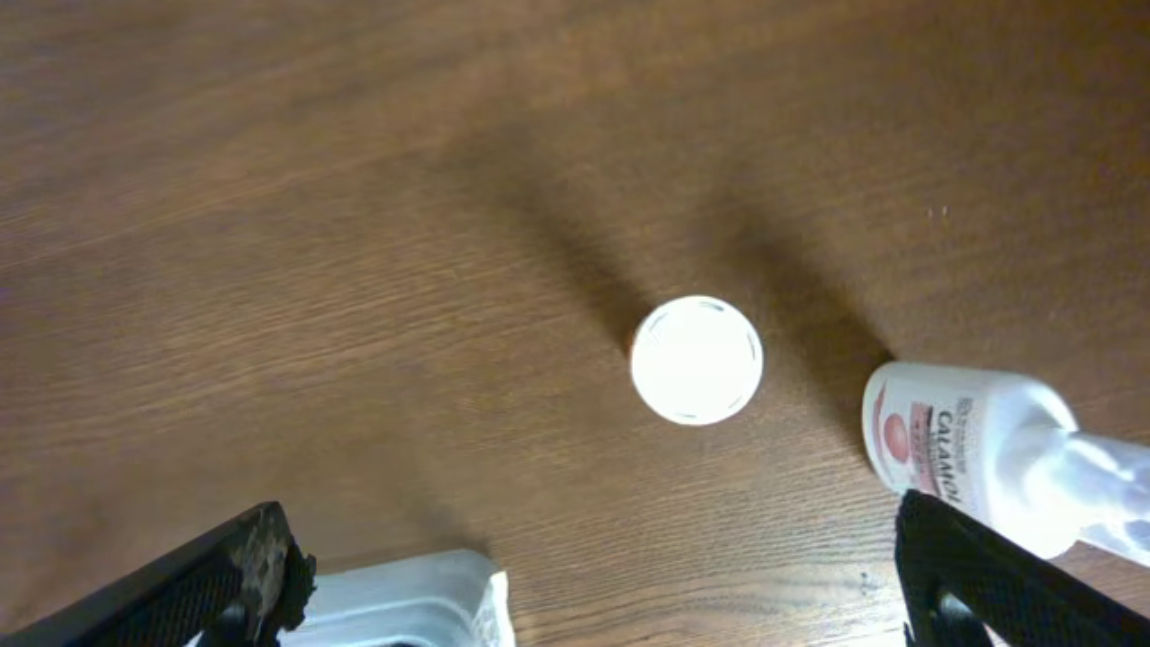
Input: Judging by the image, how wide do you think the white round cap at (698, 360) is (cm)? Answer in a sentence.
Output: The span of the white round cap at (698, 360) from edge to edge is 3.6 cm.
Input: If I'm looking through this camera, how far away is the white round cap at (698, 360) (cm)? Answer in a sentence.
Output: The estimated depth of the white round cap at (698, 360) from the camera is 15.5 cm.
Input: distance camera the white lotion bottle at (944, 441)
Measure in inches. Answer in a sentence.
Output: From where the picture was taken, the white lotion bottle at (944, 441) is about 8.3 in away.
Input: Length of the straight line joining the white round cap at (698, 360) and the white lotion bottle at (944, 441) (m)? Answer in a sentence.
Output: Measured point to point, the white round cap at (698, 360) and the white lotion bottle at (944, 441) are 0.122 m apart.
